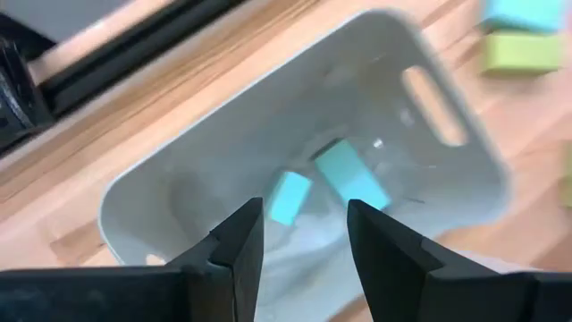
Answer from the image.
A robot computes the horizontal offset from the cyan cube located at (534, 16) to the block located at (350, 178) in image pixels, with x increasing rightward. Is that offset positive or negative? negative
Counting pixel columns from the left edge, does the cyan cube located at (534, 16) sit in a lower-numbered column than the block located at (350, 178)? no
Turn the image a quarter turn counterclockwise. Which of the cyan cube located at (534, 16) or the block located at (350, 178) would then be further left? the cyan cube
